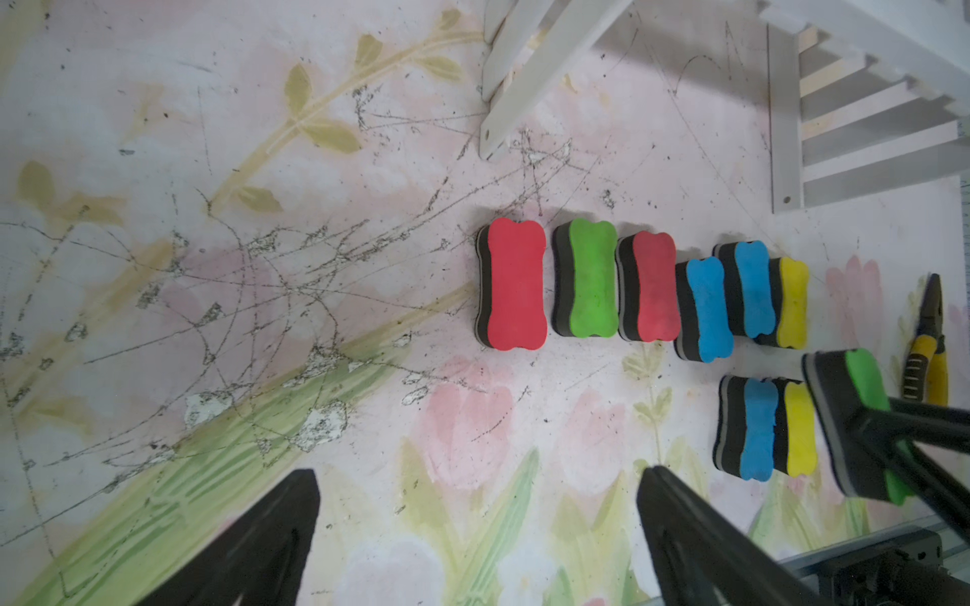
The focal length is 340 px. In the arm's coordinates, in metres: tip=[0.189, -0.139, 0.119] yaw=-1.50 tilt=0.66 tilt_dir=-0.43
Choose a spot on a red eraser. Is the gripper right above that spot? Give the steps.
Red eraser: pixel (510, 324)
Spot straight below the gripper: (415, 409)
Error right in the picture ≈ 0.049 m
Error up in the picture ≈ 0.044 m
Picture right, in the arm's axes = (cos(yaw), sin(yaw)) = (cos(-1.50), sin(-1.50)) = (0.071, -0.997)
Picture up, in the arm's axes = (-sin(yaw), cos(yaw)) = (0.997, 0.071)
Move = error right × picture right + error up × picture up = 0.049 × (0.071, -0.997) + 0.044 × (0.997, 0.071) = (0.047, -0.046) m
New position = tip + move = (0.189, -0.139) + (0.047, -0.046) = (0.236, -0.185) m
Distance to move = √(0.047² + (-0.046)²) = 0.066 m
Lined up (within 0.02 m)? 0.066 ≥ 0.02, so no
